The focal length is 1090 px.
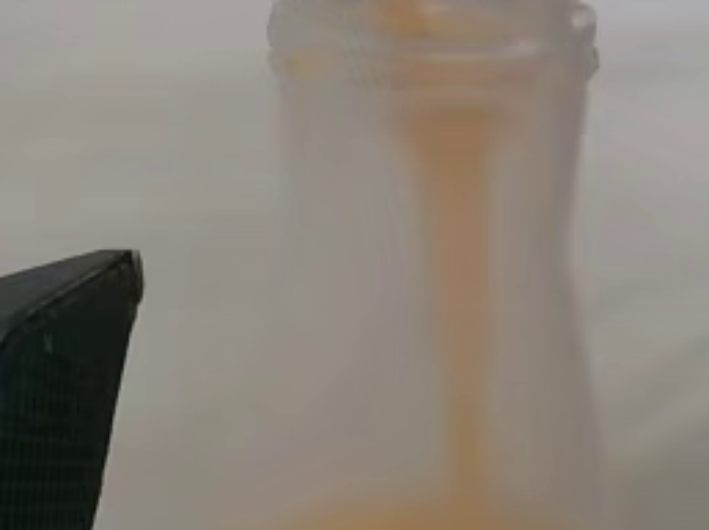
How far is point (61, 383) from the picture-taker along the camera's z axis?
0.273ft

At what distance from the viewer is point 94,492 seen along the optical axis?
0.093 meters

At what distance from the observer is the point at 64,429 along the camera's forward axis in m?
0.083

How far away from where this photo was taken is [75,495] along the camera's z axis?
0.086 metres

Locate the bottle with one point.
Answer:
(424, 470)

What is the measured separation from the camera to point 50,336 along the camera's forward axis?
0.081 meters
